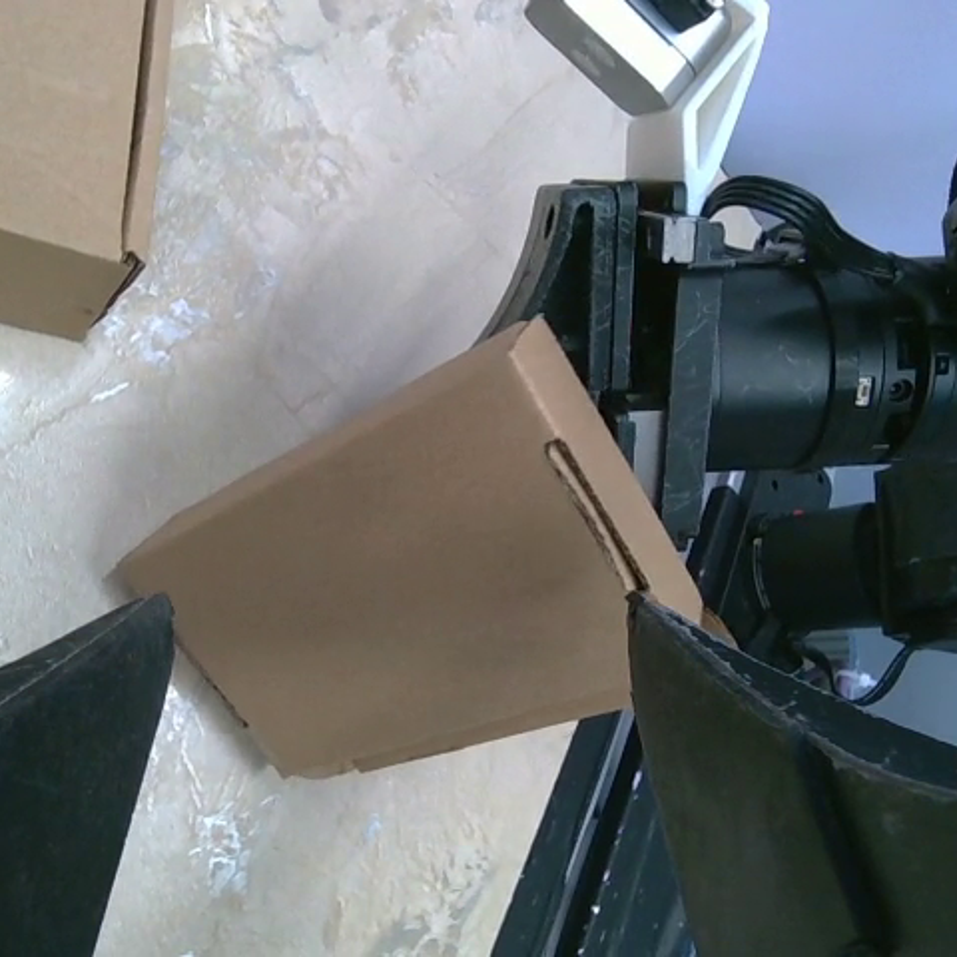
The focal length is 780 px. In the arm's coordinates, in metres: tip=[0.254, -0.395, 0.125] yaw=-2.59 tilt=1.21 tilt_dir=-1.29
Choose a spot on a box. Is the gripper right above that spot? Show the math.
Box: pixel (401, 593)
Spot straight below the gripper: (241, 640)
Gap right in the image ≈ 0.019 m
Gap up in the image ≈ 0.008 m
Image right, in the arm's axes = (cos(yaw), sin(yaw)) = (cos(-2.59), sin(-2.59)) = (-0.852, -0.524)
Image up, in the arm's axes = (-sin(yaw), cos(yaw)) = (0.524, -0.852)
Move = gap right * image right + gap up * image up = 0.019 * (-0.852, -0.524) + 0.008 * (0.524, -0.852) = (-0.012, -0.017) m
New position = tip + move = (0.254, -0.395) + (-0.012, -0.017) = (0.242, -0.412) m
Distance to move = sqrt((-0.012)^2 + (-0.017)^2) = 0.021 m
Lined up (within 0.02 m)? 0.021 >= 0.02, so no
